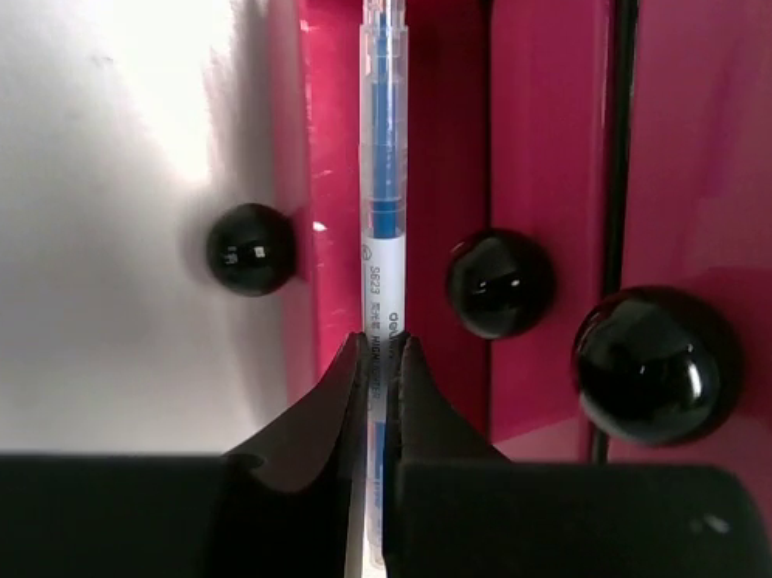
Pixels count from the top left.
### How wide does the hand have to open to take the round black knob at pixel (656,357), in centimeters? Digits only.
2.9

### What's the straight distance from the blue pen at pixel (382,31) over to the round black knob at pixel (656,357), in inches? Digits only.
3.2

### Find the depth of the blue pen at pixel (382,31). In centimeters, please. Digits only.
12.0

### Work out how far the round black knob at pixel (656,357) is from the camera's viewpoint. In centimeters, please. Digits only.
10.6

